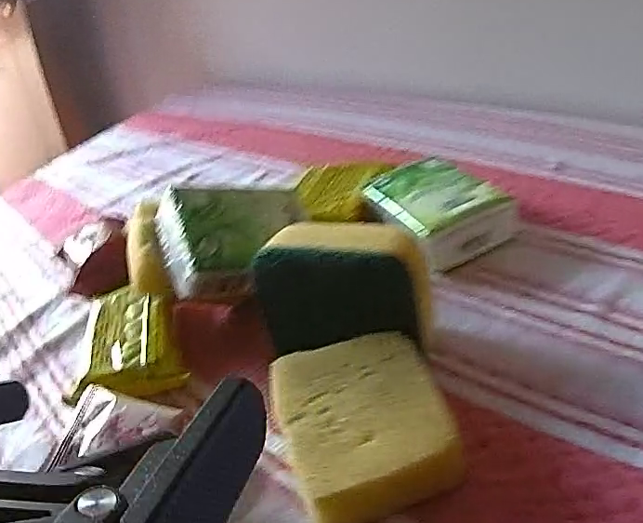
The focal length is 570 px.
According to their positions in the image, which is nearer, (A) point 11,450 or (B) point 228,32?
(A) point 11,450

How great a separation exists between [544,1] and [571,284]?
26.1 cm

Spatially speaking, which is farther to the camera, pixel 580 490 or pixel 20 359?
pixel 20 359

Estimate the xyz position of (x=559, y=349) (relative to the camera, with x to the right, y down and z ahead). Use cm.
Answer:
(9.3, 3.6, 21.2)

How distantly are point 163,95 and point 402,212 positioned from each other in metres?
0.697

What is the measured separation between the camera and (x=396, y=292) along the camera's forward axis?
0.223 m

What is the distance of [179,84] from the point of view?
0.821m

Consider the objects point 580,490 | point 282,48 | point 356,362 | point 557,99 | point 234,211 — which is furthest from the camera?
point 282,48

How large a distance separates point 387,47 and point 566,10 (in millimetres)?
189

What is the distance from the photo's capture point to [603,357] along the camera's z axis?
20.1 centimetres

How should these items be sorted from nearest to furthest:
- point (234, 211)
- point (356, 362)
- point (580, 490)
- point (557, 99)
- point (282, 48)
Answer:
point (580, 490), point (356, 362), point (234, 211), point (557, 99), point (282, 48)

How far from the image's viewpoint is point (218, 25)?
0.685 meters

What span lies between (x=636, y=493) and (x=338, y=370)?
0.115 m

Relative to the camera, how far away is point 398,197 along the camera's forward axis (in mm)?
301

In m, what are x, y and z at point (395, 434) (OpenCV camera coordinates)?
(0.023, 0.057, 0.183)

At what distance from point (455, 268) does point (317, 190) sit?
0.109 meters

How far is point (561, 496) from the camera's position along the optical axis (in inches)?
6.36

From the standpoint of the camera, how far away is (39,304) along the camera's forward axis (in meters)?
0.351

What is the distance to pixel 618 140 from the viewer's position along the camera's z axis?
342 millimetres

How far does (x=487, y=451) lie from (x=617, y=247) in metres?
0.134

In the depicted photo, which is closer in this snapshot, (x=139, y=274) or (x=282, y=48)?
(x=139, y=274)

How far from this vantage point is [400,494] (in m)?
0.174

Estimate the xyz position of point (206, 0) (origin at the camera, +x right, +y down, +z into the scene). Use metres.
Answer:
(-0.162, -0.326, 0.678)
